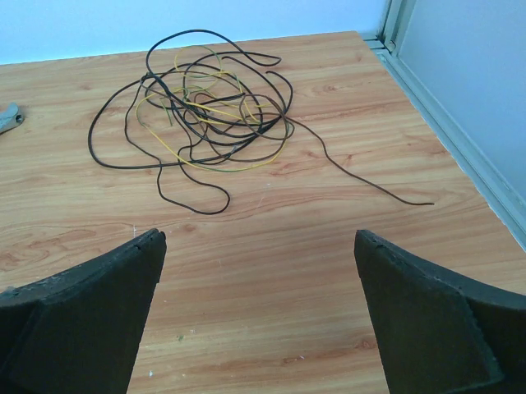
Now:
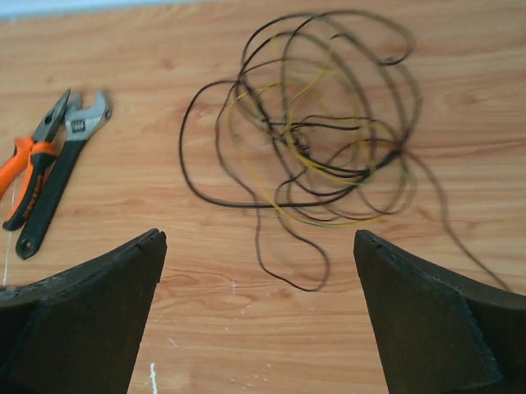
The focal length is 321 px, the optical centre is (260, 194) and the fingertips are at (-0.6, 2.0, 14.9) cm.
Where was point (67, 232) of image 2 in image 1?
out of view
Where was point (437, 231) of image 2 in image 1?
[323, 164]
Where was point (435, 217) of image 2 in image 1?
[319, 155]
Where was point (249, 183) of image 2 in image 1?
[154, 152]
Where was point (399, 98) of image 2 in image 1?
[277, 91]
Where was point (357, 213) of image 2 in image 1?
[252, 160]
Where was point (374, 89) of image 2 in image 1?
[258, 89]
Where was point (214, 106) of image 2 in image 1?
[126, 107]
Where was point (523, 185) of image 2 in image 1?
[380, 129]
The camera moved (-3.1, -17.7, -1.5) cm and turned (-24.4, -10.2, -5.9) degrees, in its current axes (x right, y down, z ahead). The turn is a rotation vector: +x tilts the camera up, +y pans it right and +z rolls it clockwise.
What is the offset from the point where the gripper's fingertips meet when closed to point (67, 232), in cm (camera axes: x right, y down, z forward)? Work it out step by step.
Match in image 1: out of view, so can't triangulate
Depth by eye: about 32.3 cm
Right of the camera: about -19.7 cm
Down from the camera: about 3.9 cm
Offset = (right, down, depth) - fingertips = (-19.7, 3.9, 32.3) - (-0.6, 2.0, 14.9) = (-19.1, 1.9, 17.4) cm
Between the fingers? no
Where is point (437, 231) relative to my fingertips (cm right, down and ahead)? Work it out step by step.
Match in image 1: (323, 164)
Lens distortion: small
With the camera's turn undone = (323, 164) rotated by (24.4, 10.2, 5.9) degrees = (412, 16)
Parallax in y = 16 - 231 = -215 px
Pixels from centre = 16 - 194 = -178 px
Depth = (focal length * move down - pixels from centre * move ahead) / parallax = (321 * (-17.7) - (-178) * (-1.5)) / (-215) = (-5681.7 - 267) / (-215) = -5948.7 / (-215) = 27.7 cm
Right of the camera = (x - centre x) * depth / focal length = (437 - 260) * 27.7 / 321 = 15.3 cm
Down from the camera = (y - centre y) * depth / focal length = (231 - 194) * 27.7 / 321 = 3.2 cm
Offset = (right, down, depth) - fingertips = (15.3, 3.2, 27.7) - (-0.6, 2.0, 14.9) = (15.9, 1.2, 12.8) cm
Between the fingers? no
